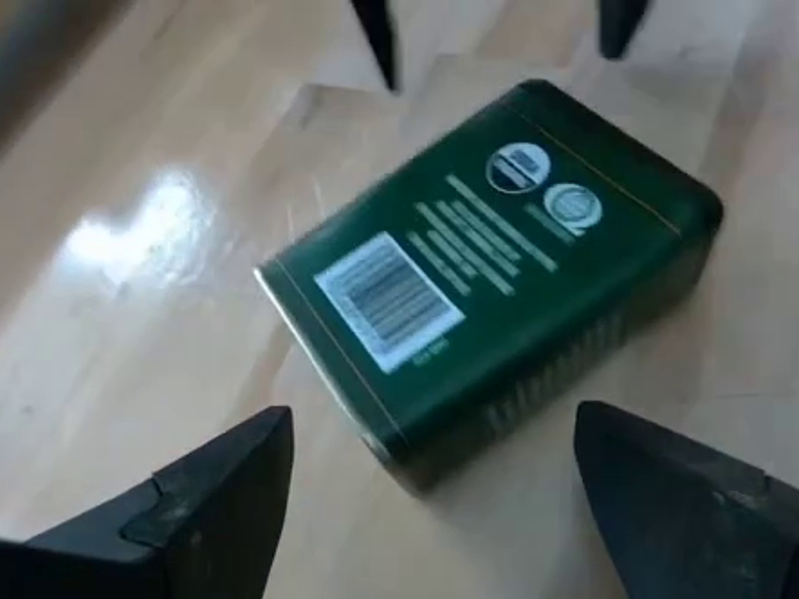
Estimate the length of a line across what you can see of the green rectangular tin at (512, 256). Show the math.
Actual size ≈ 7.6 cm
Edges: (331, 386), (656, 155)
Size in the image = √((656 − 331)² + (386 − 155)²) = 399 px
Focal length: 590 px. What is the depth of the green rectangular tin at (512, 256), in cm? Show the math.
Distance = focal length × actual size / size in the image = 590 × 7.6 / 399 = 11.2 cm
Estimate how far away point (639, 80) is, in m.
0.17
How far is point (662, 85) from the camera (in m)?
0.16
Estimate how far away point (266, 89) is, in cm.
21.0
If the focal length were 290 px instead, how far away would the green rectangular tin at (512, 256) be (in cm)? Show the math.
Distance = focal length × actual size / size in the image = 290 × 7.6 / 399 = 5.5 cm
